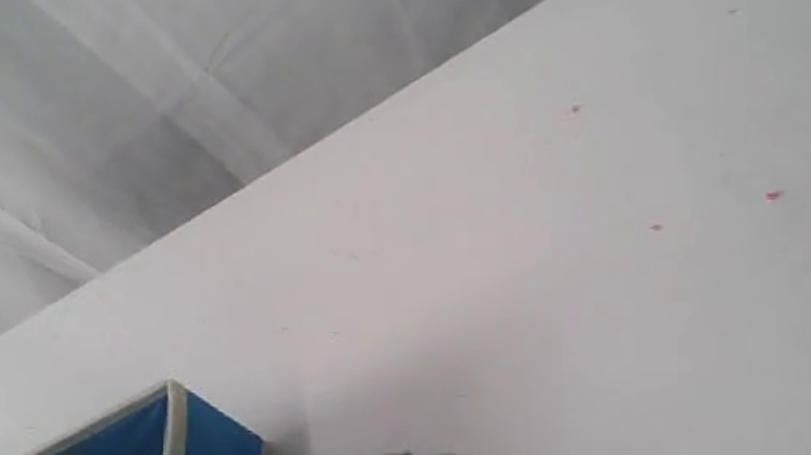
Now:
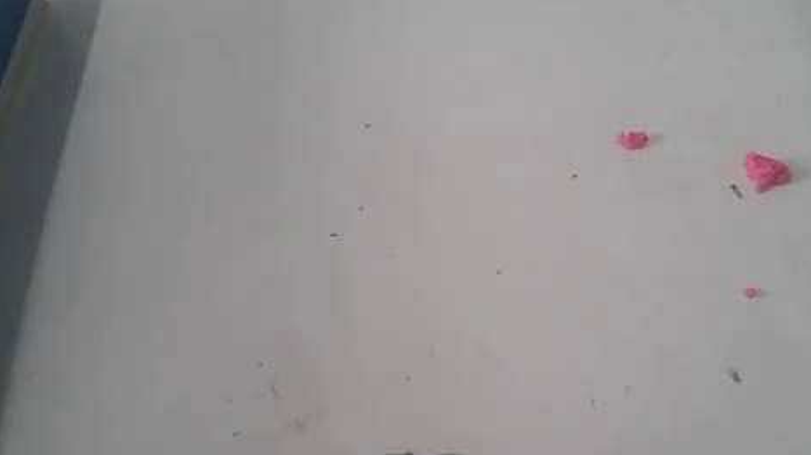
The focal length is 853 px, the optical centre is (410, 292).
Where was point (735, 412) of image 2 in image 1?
out of view
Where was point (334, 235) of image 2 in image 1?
out of view
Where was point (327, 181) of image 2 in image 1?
out of view
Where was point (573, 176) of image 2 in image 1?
out of view
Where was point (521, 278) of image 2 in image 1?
out of view
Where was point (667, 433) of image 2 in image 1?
out of view
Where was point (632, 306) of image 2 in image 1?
out of view
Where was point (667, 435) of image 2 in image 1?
out of view
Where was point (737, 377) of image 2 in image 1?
out of view
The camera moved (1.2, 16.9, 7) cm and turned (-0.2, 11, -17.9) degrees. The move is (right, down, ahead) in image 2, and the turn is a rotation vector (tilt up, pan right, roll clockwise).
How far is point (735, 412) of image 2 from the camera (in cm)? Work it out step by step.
In image 1: out of view, so can't triangulate
Estimated depth ~ 23.7 cm
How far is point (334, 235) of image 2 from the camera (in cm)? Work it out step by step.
In image 1: out of view, so can't triangulate
Estimated depth ~ 30.9 cm
